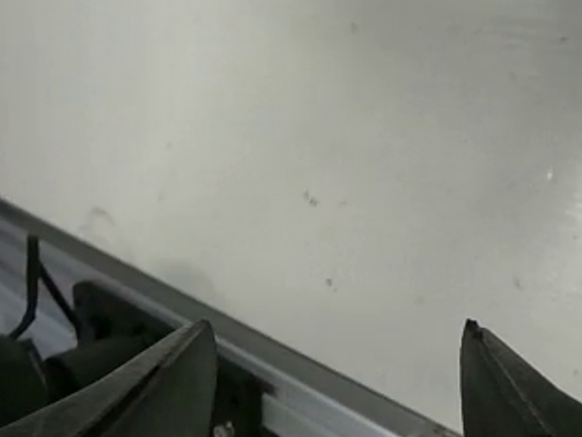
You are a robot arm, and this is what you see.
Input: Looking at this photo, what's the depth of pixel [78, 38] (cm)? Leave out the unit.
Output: 49.2
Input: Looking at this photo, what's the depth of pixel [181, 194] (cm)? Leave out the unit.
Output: 43.7
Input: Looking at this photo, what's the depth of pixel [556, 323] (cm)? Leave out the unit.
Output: 26.4
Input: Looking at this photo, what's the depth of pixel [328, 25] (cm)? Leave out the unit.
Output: 32.3
